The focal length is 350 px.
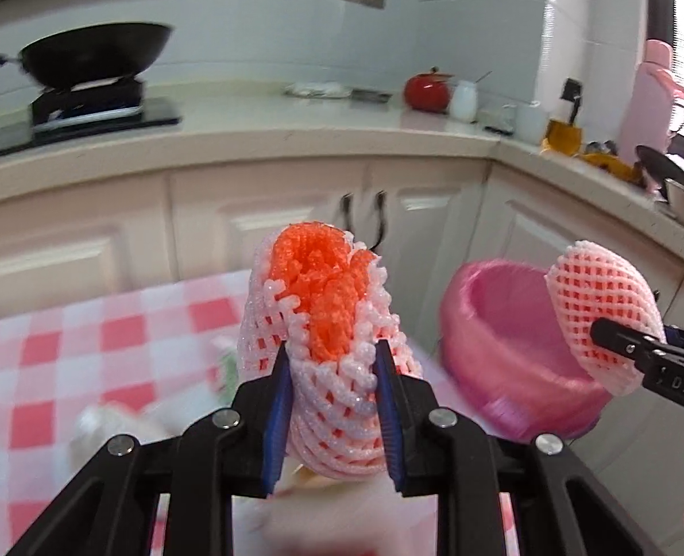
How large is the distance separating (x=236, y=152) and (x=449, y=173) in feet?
1.311

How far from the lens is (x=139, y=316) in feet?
1.236

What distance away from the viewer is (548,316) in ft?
1.502

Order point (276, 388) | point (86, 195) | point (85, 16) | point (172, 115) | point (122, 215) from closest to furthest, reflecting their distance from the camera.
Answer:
1. point (276, 388)
2. point (86, 195)
3. point (122, 215)
4. point (172, 115)
5. point (85, 16)

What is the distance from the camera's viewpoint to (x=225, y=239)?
0.471 metres

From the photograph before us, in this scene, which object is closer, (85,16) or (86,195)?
(86,195)

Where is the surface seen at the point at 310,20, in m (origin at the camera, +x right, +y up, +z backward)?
(-0.088, 0.743, -0.829)

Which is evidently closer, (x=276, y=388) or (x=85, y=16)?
(x=276, y=388)

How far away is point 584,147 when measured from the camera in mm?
843

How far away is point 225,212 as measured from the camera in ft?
1.477

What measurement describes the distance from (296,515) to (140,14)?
3.378 feet

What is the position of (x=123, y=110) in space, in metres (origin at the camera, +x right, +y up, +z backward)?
(-0.353, 0.268, -0.447)

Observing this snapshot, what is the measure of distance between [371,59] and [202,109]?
0.708 metres

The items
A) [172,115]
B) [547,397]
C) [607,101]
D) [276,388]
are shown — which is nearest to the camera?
[276,388]

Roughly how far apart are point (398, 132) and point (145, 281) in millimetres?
417

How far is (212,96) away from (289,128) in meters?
0.526

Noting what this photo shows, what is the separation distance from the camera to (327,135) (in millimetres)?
430

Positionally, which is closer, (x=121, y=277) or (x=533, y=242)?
(x=121, y=277)

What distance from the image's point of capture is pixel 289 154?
41.9 centimetres

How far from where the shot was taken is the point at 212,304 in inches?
16.45

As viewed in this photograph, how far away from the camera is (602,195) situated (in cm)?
43.7

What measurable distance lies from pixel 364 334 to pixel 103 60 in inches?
23.59

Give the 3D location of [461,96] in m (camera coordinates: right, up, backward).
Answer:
(0.302, 0.452, -0.768)
